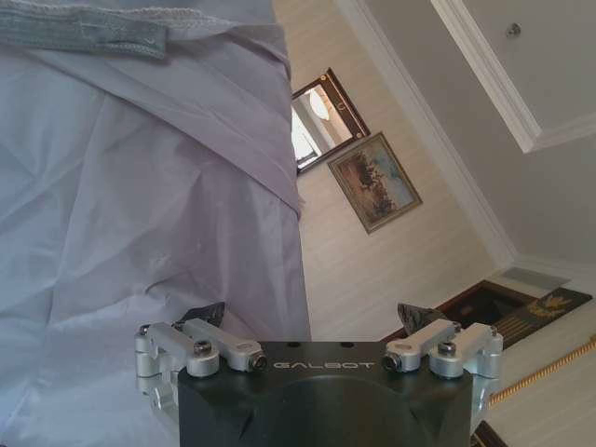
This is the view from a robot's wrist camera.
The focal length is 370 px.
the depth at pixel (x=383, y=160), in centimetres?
358.5 centimetres
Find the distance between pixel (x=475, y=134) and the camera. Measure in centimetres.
304.2 centimetres
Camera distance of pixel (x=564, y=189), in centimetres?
242.2 centimetres
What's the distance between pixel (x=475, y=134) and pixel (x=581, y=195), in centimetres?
98.5 centimetres
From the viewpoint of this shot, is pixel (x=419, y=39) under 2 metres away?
no
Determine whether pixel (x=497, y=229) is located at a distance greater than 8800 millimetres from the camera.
no
